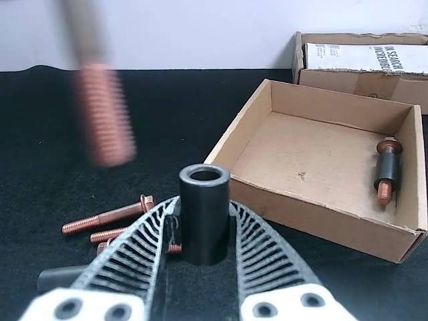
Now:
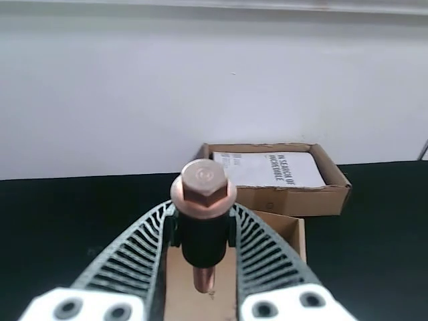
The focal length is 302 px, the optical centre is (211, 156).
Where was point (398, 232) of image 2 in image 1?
out of view
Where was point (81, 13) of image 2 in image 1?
out of view
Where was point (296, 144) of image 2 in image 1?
[410, 35]
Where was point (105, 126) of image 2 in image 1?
[188, 10]
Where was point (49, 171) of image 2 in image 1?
[132, 63]
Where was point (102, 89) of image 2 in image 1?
out of view
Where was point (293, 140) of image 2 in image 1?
[406, 30]
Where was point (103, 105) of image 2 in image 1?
out of view
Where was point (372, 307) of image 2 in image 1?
out of view
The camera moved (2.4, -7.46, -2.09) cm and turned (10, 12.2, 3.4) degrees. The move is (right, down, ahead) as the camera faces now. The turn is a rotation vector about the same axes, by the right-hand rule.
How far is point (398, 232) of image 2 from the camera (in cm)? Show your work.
Same point in image 1: out of view, so can't triangulate
Estimated depth ≈ 38.6 cm
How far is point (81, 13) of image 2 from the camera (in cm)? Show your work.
Same point in image 1: out of view, so can't triangulate
Estimated depth ≈ 35.4 cm
